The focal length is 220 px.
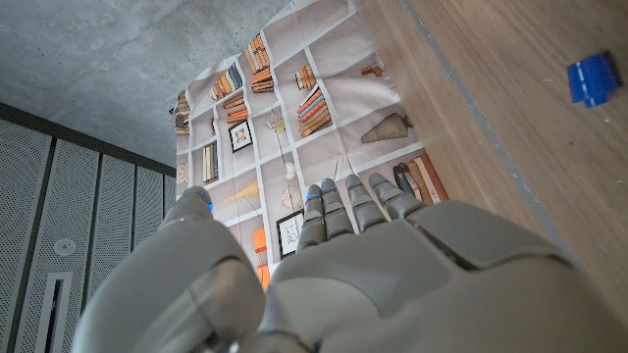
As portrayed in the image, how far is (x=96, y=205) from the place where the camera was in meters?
1.18

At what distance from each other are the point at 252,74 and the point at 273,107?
22.3 cm

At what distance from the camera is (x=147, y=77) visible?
3.497 ft

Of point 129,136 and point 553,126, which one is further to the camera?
point 129,136

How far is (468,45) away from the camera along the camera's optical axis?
10.00 inches

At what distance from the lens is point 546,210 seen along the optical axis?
0.741 feet

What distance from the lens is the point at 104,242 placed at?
3.795 ft

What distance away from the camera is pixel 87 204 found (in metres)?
1.15

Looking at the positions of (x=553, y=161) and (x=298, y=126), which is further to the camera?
(x=298, y=126)

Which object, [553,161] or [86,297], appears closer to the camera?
[553,161]

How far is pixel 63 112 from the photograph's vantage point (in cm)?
110.4

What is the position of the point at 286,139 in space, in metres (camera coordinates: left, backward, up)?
(0.077, -0.730, 0.130)

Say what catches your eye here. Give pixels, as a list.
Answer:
- small blue pen cap [592, 79]

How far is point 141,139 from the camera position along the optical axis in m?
1.39

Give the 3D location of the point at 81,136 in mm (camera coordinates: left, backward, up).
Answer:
(1274, -1226, 233)

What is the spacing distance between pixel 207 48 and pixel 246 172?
65.8 cm

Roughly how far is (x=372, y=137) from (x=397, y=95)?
13.3 cm

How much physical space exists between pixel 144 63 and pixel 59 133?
0.63m
